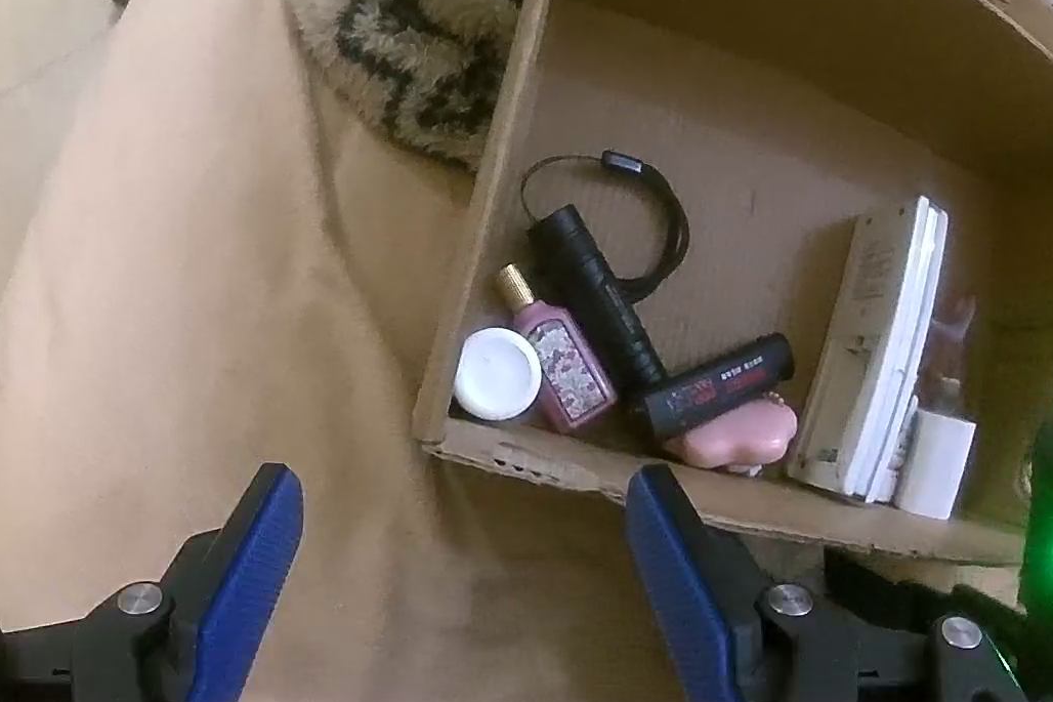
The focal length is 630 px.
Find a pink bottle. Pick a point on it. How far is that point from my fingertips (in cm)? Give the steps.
Where the fingertips would meet: pixel (463, 471), depth: about 13.1 cm
Pink bottle: pixel (576, 394), depth: about 21.5 cm
Ahead = object depth - fingertip depth = 21.5 - 13.1 = 8.4 cm
Right of the fingertips: about 3.9 cm
Down from the fingertips: about -0.5 cm
Distance = sqrt(ahead^2 + right^2 + down^2) = sqrt(8.4^2 + 3.9^2 + (-0.5)^2) = 9.3 cm
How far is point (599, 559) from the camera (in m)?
0.204
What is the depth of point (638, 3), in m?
0.231
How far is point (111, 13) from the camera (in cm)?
82.2
